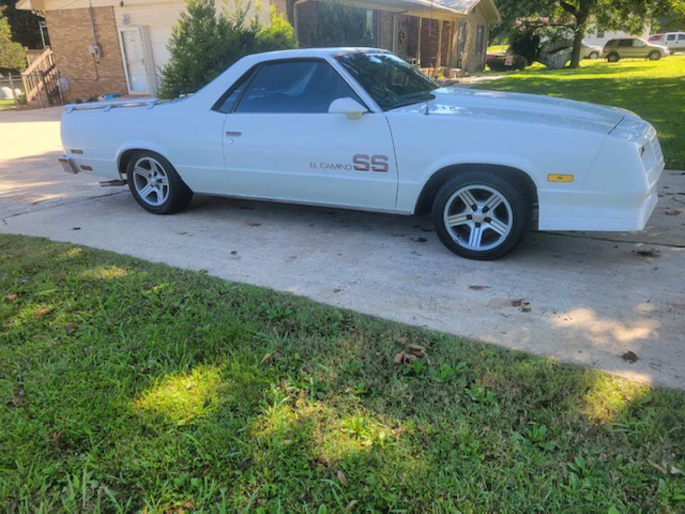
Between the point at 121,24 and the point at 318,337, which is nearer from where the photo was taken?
the point at 318,337

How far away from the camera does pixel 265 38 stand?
35.7 feet

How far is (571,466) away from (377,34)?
2084 centimetres

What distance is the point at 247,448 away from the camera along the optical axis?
234 centimetres

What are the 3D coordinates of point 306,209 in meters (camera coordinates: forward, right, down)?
(5.97, -0.41, -0.53)

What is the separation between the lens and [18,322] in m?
3.43

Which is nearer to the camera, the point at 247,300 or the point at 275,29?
the point at 247,300

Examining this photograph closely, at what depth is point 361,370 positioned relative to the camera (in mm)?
2842

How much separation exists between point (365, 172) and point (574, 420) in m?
2.63

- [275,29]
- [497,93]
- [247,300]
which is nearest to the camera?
[247,300]

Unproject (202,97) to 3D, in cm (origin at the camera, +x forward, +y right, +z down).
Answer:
(521, -137, -156)

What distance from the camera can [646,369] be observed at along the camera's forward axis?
2814 mm

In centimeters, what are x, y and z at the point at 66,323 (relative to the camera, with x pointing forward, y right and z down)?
(341, -177, 43)

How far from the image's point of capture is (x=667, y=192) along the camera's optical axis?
598 centimetres

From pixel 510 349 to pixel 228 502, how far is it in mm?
1739

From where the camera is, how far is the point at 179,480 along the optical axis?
2186mm

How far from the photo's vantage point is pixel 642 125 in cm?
417

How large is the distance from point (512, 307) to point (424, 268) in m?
0.88

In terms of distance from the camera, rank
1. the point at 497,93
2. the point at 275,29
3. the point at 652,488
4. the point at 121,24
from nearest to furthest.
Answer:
the point at 652,488
the point at 497,93
the point at 275,29
the point at 121,24

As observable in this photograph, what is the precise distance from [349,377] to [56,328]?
1.94 meters

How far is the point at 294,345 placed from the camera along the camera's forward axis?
10.1ft

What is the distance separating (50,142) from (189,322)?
9.80 m

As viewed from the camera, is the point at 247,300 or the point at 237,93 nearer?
the point at 247,300
